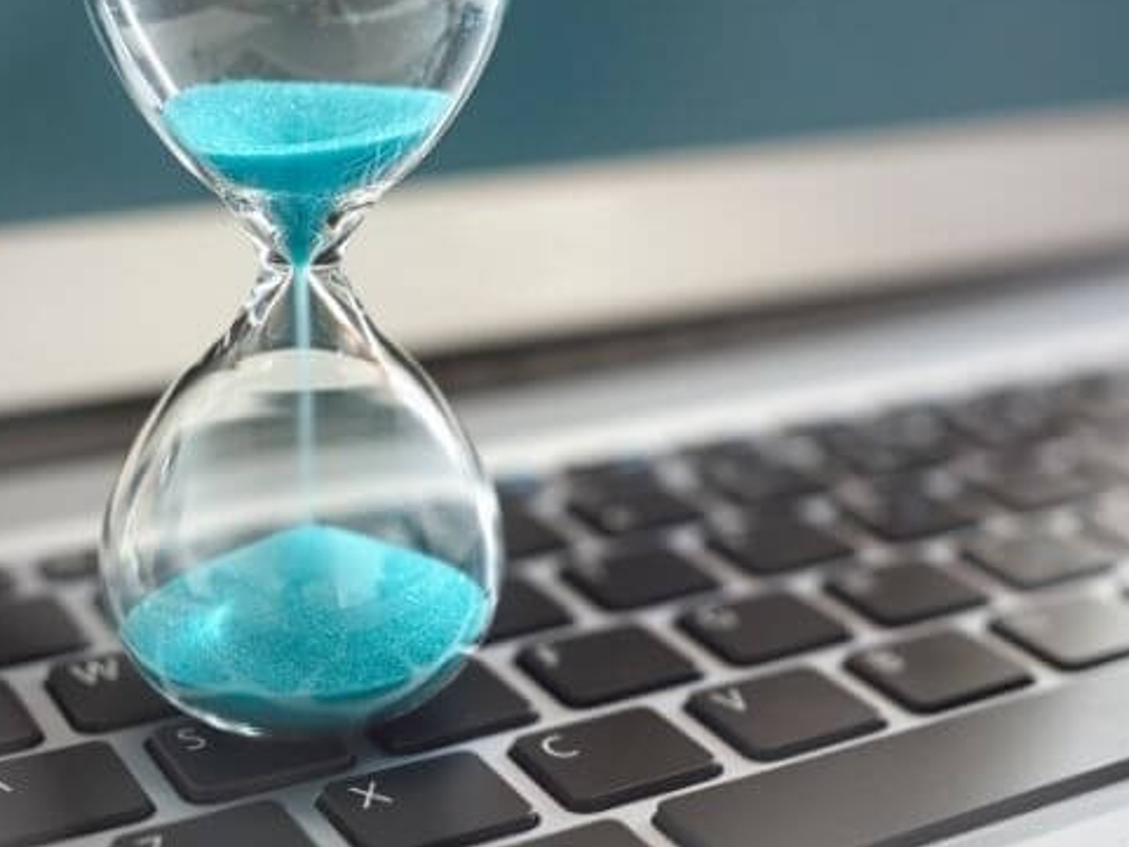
The black keyboard key at column 1036, row 744 and the letter w key at column 104, row 693 are 8.0 centimeters apart.
The real width of the lower glass bulb at column 301, row 524 is roughly 3.2 centimeters.
The straight-line distance between the lower glass bulb at column 301, row 524 and the hourglass at column 299, row 132 is 3.5 centimeters.
